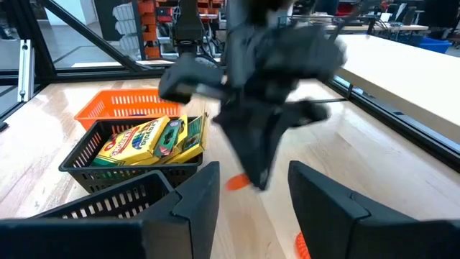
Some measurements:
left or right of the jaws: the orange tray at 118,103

Left

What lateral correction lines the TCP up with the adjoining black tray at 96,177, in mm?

Left: 163 millimeters

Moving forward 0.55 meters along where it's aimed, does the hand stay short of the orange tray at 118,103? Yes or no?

No

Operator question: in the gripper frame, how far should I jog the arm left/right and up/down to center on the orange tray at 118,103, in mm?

Left: 225 millimeters; down: 50 millimeters

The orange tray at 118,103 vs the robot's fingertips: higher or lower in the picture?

Higher

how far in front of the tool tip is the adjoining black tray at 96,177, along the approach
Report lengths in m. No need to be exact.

0.13 meters

